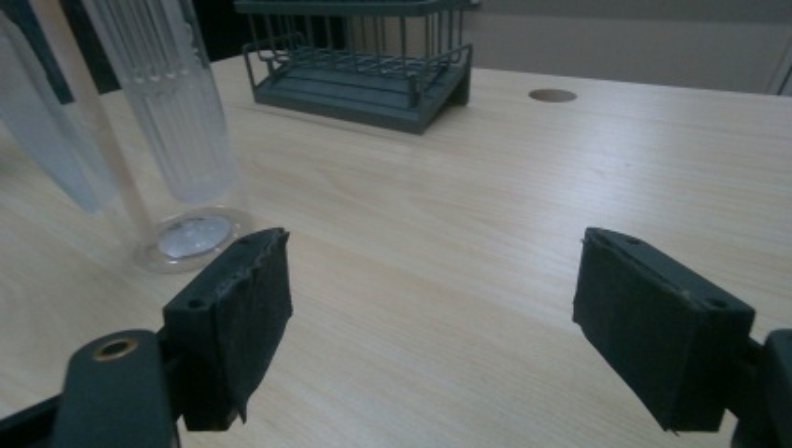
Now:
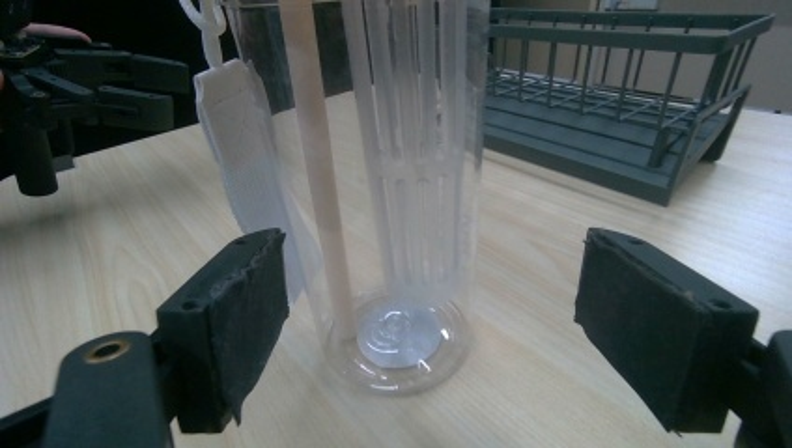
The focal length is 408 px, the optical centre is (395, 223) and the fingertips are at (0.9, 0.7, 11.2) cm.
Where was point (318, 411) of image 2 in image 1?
[121, 292]
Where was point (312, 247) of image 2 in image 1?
[104, 179]
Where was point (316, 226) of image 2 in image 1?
[105, 163]
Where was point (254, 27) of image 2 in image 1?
out of view
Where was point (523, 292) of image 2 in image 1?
[305, 201]
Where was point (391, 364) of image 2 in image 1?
[187, 254]
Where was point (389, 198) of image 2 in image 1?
[154, 109]
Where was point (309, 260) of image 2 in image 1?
[102, 188]
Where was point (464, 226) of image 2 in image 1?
[222, 132]
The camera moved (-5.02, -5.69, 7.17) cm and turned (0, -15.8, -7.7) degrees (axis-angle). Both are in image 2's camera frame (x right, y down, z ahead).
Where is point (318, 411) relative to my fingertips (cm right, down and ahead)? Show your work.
Match in image 1: (121, 292)
Lens distortion: small
With the camera's turn undone = (121, 292) rotated by (0, 15.8, 7.7) degrees = (256, 258)
Shift in y = 258 - 411 = -153 px
Pixels from centre = 258 - 223 = 35 px
Depth = (focal length * move down - pixels from centre * move ahead) / shift = (408 * (-5.69) - 35 * 7.17) / (-153) = (-2321.52 - 250.95) / (-153) = -2572.47 / (-153) = 16.8 cm
Right of the camera = (x - centre x) * depth / focal length = (318 - 395) * 16.8 / 408 = -3.2 cm
Down from the camera = (y - centre y) * depth / focal length = (411 - 223) * 16.8 / 408 = 7.7 cm
Offset = (right, down, depth) - fingertips = (-3.2, 7.7, 16.8) - (0.9, 0.7, 11.2) = (-4.1, 7.0, 5.6) cm
Is that point where the fingertips would close? no
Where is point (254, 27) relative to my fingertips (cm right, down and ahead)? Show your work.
Match in image 1: out of view, so can't triangulate
Depth ~ 11.1 cm
Right of the camera = (x - centre x) * depth / focal length = (254 - 395) * 11.1 / 408 = -3.8 cm
Down from the camera = (y - centre y) * depth / focal length = (27 - 223) * 11.1 / 408 = -5.3 cm
Offset = (right, down, depth) - fingertips = (-3.8, -5.3, 11.1) - (0.9, 0.7, 11.2) = (-4.7, -6.0, -0.1) cm
Is that point where the fingertips would close? no
